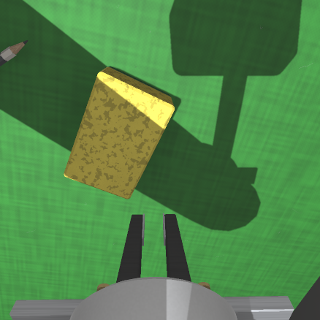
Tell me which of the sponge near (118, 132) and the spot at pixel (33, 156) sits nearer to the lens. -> The sponge near (118, 132), by the look of it.
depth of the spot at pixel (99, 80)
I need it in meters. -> Somewhere near 0.167 meters.
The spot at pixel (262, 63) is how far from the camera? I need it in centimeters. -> That's 20.4 centimeters.
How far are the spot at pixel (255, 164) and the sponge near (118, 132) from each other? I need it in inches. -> It's about 5.6 inches.
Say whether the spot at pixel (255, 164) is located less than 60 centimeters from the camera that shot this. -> Yes
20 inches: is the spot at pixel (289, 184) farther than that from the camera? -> No
